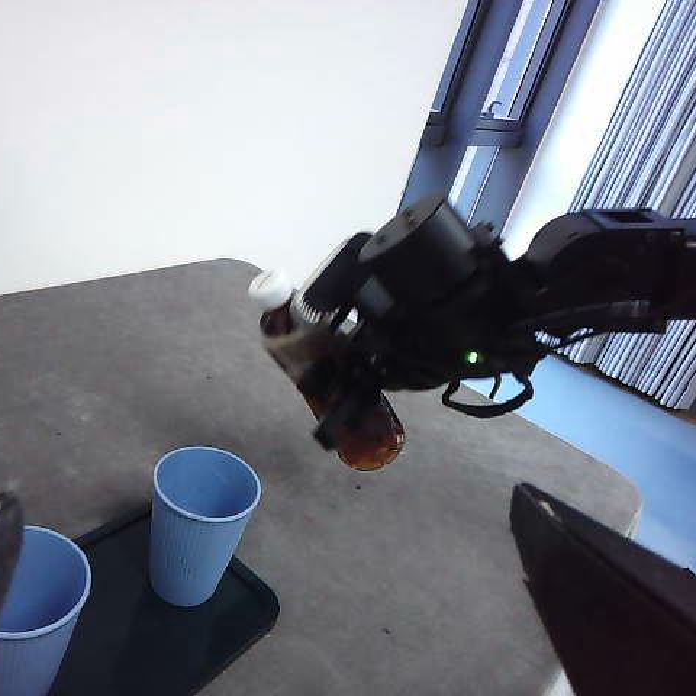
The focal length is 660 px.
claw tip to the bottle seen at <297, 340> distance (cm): 37.4
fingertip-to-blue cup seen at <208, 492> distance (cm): 44.1
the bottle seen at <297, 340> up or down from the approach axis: down
